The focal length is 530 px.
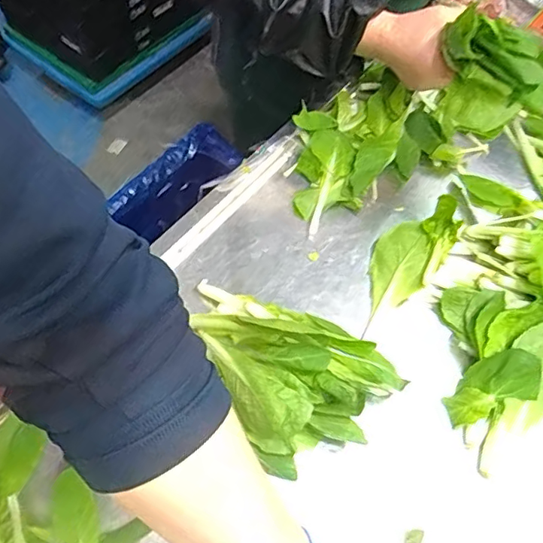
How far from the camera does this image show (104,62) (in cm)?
166.8

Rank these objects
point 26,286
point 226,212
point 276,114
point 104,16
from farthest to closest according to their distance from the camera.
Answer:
point 104,16
point 276,114
point 226,212
point 26,286

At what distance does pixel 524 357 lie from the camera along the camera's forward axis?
49.2cm

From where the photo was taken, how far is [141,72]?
1702mm

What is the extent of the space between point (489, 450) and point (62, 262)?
0.42 meters

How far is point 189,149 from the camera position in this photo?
91.0 cm

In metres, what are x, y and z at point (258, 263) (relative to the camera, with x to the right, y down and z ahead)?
(-0.014, -0.009, 0.579)

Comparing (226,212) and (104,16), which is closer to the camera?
(226,212)

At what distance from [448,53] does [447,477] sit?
0.40 meters

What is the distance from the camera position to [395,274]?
0.57 m

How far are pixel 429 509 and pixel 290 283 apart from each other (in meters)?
0.25

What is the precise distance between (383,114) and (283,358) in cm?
37.2

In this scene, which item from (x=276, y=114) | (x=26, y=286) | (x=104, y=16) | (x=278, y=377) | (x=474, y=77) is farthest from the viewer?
(x=104, y=16)

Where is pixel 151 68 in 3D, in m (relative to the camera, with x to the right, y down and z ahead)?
(-0.385, -0.653, 1.690)

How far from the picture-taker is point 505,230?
57.9cm

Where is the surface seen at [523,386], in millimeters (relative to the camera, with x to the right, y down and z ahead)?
(230, 104, 495)

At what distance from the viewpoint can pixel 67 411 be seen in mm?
270

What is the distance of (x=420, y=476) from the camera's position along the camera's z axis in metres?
0.50

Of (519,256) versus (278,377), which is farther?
(519,256)

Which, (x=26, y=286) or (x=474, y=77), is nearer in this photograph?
(x=26, y=286)

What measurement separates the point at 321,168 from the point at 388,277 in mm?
156

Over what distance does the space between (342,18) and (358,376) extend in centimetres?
36.1

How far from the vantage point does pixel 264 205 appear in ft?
2.05
